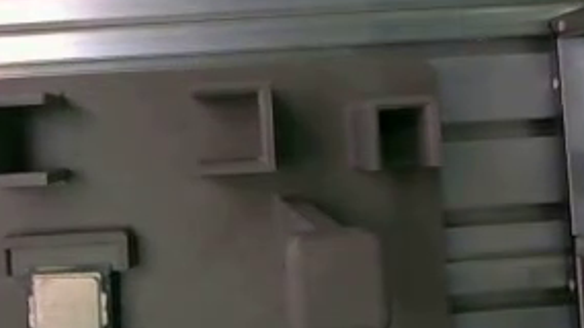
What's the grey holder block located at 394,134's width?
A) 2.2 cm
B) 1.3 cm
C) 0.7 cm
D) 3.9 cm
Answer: D
